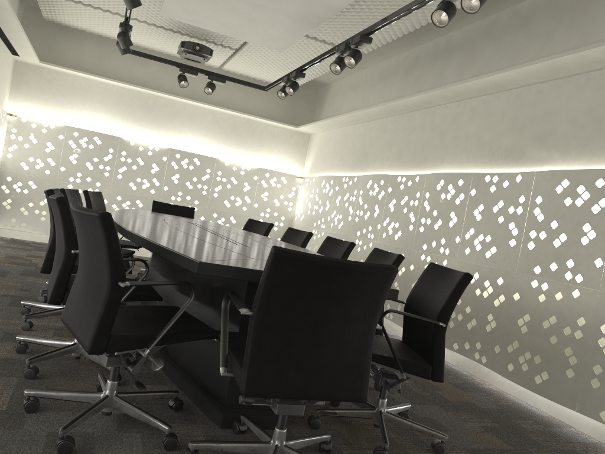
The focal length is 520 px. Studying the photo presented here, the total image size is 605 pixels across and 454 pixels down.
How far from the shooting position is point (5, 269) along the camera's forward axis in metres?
4.25

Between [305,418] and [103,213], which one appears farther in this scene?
[305,418]

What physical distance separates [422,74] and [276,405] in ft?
13.0

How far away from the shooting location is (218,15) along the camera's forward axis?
146 inches

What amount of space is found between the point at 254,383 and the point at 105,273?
587 mm

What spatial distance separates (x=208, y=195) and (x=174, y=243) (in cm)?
475

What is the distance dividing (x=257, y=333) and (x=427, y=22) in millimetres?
3304

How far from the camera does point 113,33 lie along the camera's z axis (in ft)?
19.4

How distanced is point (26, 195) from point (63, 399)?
485 centimetres

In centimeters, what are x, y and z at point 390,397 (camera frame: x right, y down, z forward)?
(47, 90, 277)

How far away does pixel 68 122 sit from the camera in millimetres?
6230

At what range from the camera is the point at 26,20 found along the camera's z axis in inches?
236

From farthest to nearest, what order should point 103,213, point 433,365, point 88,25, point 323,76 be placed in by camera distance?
point 323,76 → point 88,25 → point 433,365 → point 103,213

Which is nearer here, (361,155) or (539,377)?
(539,377)

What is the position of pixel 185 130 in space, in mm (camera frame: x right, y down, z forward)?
(-1504, -1239, 6719)

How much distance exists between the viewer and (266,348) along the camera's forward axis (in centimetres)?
154

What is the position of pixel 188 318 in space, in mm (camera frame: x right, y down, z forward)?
(-434, 350, 1998)

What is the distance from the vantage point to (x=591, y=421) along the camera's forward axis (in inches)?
108

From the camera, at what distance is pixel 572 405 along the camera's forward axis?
9.16 feet

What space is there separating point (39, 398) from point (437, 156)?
3.49m

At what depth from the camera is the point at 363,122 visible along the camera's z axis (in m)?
5.80

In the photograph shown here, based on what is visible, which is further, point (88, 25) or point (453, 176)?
point (88, 25)

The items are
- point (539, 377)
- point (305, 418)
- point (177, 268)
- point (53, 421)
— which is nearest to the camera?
point (53, 421)
